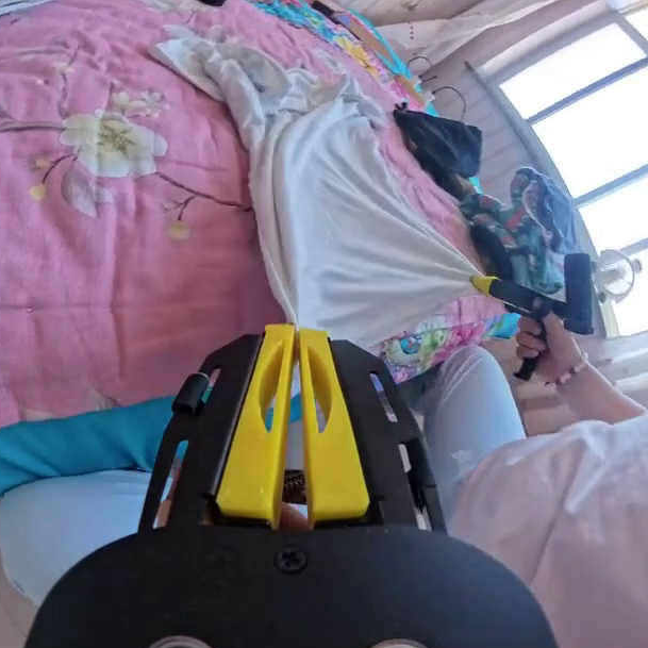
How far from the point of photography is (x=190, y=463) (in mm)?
64

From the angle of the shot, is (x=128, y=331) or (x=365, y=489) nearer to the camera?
(x=365, y=489)

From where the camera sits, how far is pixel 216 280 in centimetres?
21.1

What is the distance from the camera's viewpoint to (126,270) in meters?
0.167

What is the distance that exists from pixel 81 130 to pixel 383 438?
0.918 ft

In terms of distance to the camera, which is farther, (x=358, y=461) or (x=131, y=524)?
(x=131, y=524)

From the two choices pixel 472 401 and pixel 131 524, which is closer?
pixel 131 524

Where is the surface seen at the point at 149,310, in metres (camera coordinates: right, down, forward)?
(-0.113, -0.009, 0.174)

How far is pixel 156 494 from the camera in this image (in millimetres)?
59

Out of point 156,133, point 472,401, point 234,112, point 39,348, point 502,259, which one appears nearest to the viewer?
point 39,348

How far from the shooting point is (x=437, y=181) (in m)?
0.675

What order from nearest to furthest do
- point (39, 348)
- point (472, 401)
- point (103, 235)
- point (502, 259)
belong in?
1. point (39, 348)
2. point (103, 235)
3. point (472, 401)
4. point (502, 259)

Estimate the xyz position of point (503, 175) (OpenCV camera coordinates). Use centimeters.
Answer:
(100.6, -81.6, 137.6)

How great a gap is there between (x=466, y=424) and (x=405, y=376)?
0.123 m

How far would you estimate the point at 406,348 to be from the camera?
40.4cm

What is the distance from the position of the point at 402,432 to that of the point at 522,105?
2.192 metres

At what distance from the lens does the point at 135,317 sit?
16.7cm

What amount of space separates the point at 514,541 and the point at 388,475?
20.8 cm

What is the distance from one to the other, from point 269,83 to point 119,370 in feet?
1.184

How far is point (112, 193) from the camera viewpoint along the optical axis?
0.547 ft

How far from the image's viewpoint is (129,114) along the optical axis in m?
0.183

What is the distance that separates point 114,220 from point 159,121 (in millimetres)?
115

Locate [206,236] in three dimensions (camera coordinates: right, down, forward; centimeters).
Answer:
(-9.0, -6.8, 21.4)
